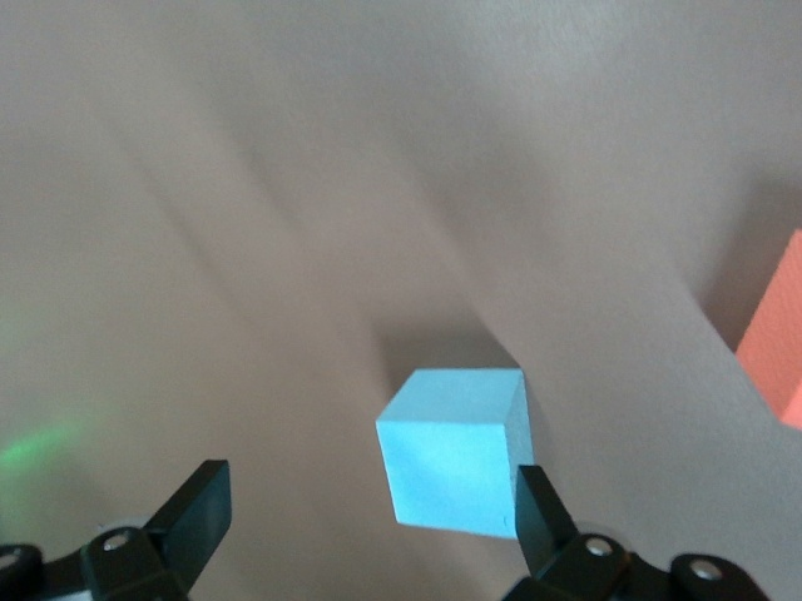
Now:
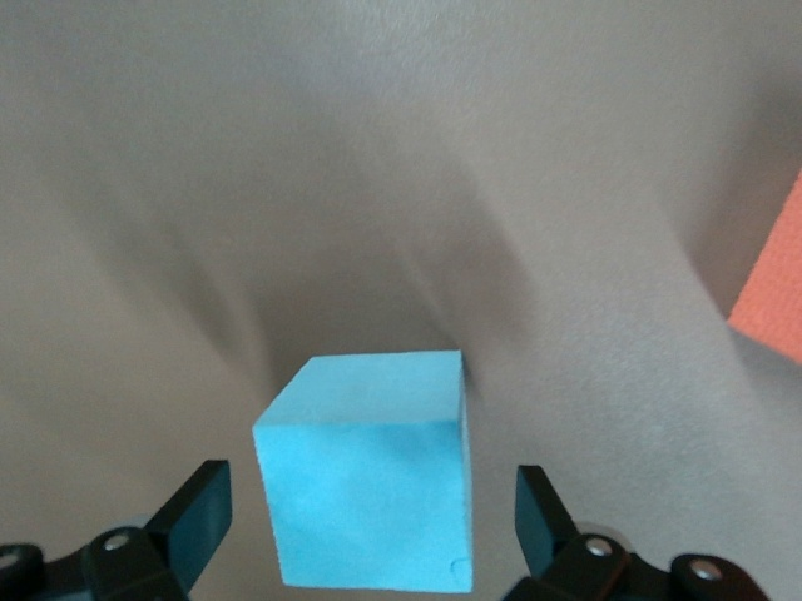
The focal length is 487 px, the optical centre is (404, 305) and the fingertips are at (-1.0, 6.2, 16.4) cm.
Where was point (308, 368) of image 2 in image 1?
[413, 379]
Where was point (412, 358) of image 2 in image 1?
[484, 374]
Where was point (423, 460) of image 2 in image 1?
[483, 449]
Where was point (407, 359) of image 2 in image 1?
[481, 375]
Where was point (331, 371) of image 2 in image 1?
[428, 382]
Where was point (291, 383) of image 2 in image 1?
[401, 390]
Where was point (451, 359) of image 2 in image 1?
[511, 377]
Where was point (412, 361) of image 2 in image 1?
[484, 376]
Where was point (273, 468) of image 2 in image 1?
[389, 448]
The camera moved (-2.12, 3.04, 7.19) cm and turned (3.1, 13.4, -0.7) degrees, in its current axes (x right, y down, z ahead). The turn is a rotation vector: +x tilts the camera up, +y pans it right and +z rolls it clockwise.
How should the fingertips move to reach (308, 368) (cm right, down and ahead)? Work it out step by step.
Match in image 1: (413, 379)
Lens distortion: small
With the camera's turn undone = (413, 379) rotated by (-3.1, -13.4, 0.7) degrees = (296, 408)
Disparity in y = 408 - 368 = 40 px
Pixels from centre = 408 - 305 = 103 px
Depth = (focal length * move down - pixels from centre * move ahead) / disparity = (487 * 3.04 - 103 * 7.19) / 40 = (1480.48 - 740.57) / 40 = 739.91 / 40 = 18.5 cm
Right of the camera = (x - centre x) * depth / focal length = (308 - 404) * 18.5 / 487 = -3.6 cm
Down from the camera = (y - centre y) * depth / focal length = (368 - 305) * 18.5 / 487 = 2.4 cm
From the fingertips = (right, down, depth) - fingertips = (-3.6, 2.4, 18.5) - (-1.0, 6.2, 16.4) = (-2.6, -3.8, 2.1) cm
Would the fingertips close on that exact spot? no
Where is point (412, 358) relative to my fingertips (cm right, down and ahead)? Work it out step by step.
Match in image 1: (484, 374)
Lens distortion: small
With the camera's turn undone = (484, 374) rotated by (-3.1, -13.4, 0.7) degrees = (369, 401)
Disparity in x = 369 - 412 = -43 px
Pixels from centre = 369 - 404 = -35 px
Depth = (focal length * move right - pixels from centre * move ahead) / disparity = (487 * (-2.12) - (-35) * 7.19) / (-43) = (-1032.44 - (-251.65)) / (-43) = -780.79 / (-43) = 18.2 cm
Right of the camera = (x - centre x) * depth / focal length = (412 - 404) * 18.2 / 487 = 0.3 cm
Down from the camera = (y - centre y) * depth / focal length = (358 - 305) * 18.2 / 487 = 2.0 cm
From the fingertips = (right, down, depth) - fingertips = (0.3, 2.0, 18.2) - (-1.0, 6.2, 16.4) = (1.3, -4.2, 1.8) cm
Would the fingertips close on that exact spot? no
